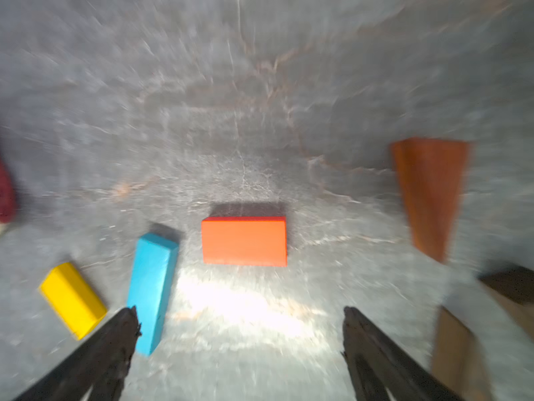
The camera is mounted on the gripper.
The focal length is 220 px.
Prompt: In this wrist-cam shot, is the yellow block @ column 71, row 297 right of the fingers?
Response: no

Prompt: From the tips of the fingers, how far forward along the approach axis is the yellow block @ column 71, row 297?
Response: 74mm

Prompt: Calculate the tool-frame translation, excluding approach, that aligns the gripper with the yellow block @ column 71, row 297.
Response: left 144mm, then down 73mm

